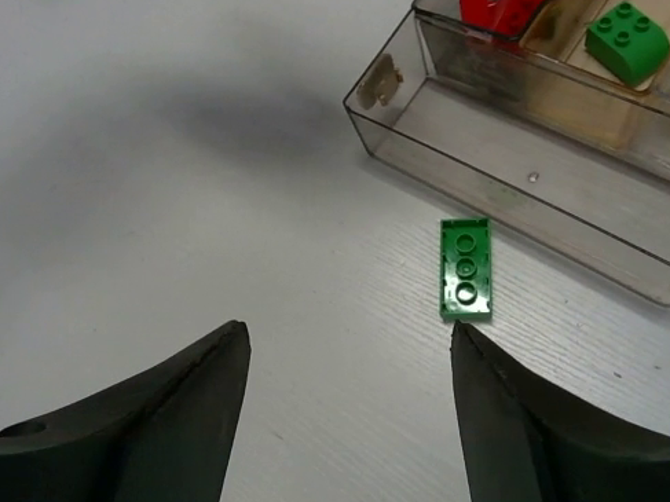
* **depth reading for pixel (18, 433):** 0.075 meters
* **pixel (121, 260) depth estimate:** 0.433 meters
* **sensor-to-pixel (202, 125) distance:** 0.456 meters
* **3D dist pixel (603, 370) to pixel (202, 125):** 0.351 meters
